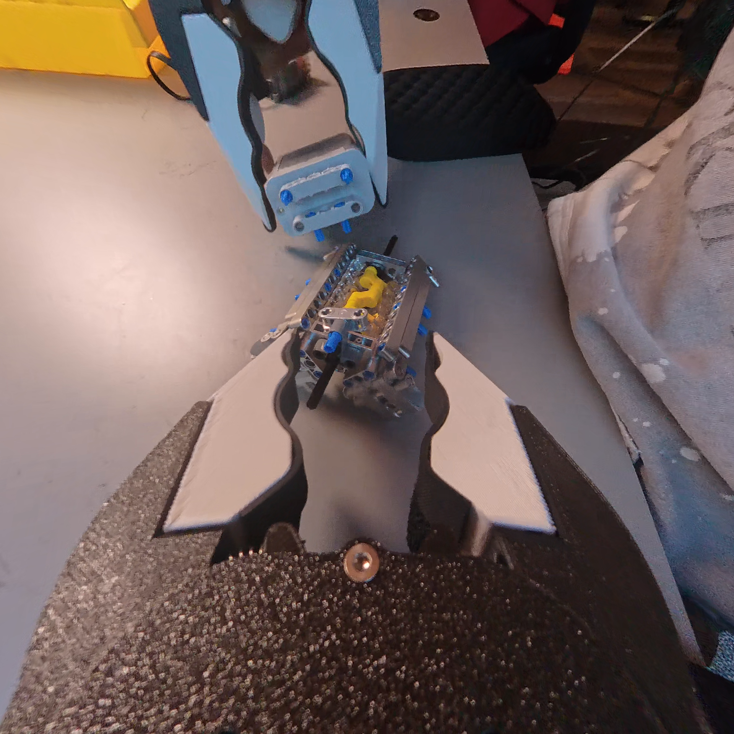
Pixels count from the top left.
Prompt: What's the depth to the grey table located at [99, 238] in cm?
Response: 22.4 cm.

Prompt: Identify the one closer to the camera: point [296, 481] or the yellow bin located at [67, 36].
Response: Point [296, 481].

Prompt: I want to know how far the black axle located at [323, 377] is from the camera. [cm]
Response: 14.6 cm.

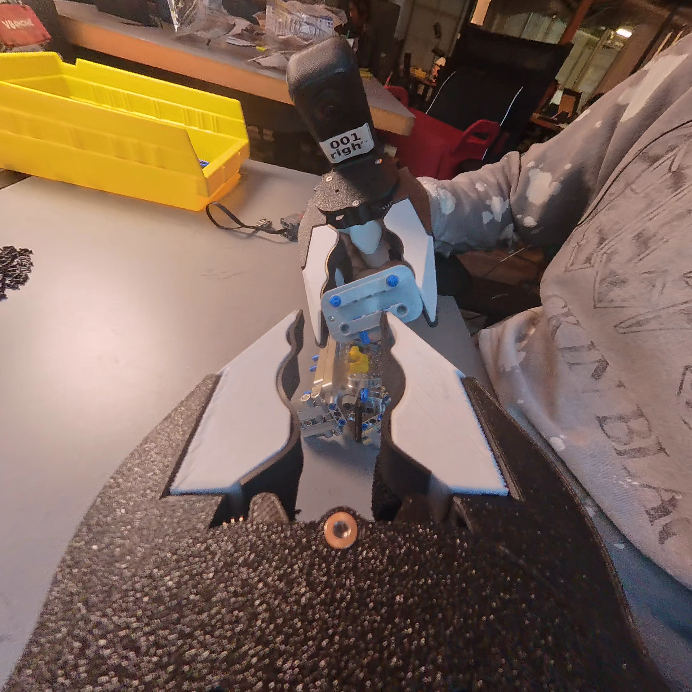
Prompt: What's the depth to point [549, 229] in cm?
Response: 36.6 cm.

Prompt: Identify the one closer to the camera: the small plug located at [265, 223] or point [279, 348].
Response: Point [279, 348].

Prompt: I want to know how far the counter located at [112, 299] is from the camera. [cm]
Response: 27.2 cm.

